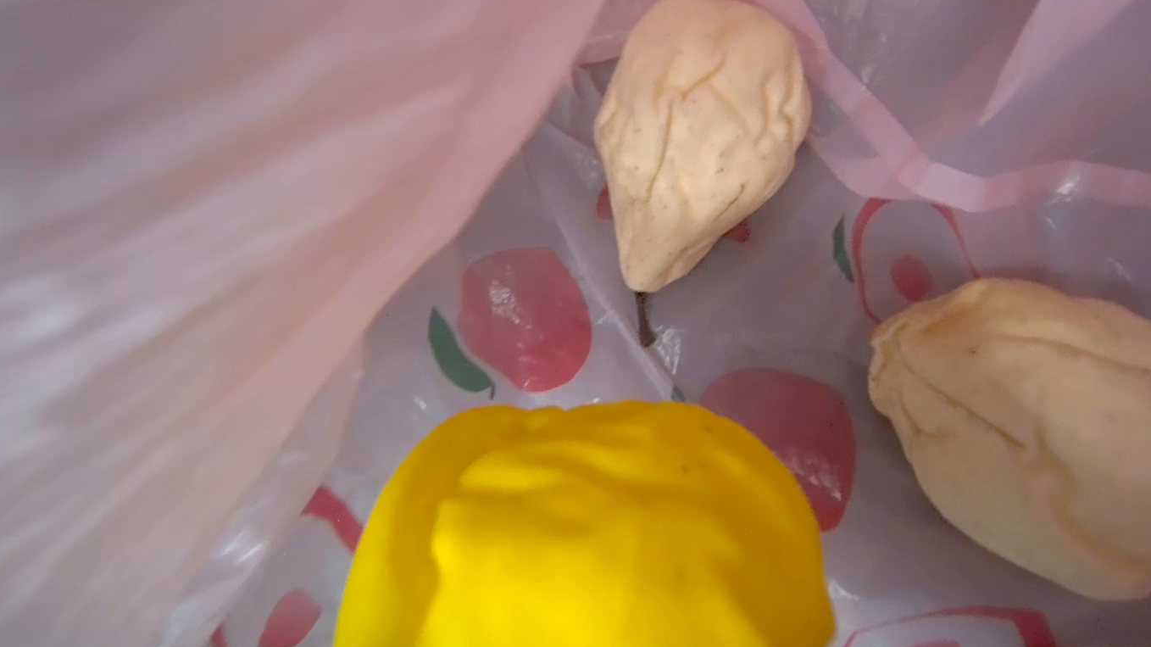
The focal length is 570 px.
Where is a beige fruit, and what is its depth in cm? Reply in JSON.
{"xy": [1089, 443], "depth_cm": 13.2}
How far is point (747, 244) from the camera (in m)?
0.210
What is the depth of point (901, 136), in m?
0.204
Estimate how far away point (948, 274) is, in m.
0.193
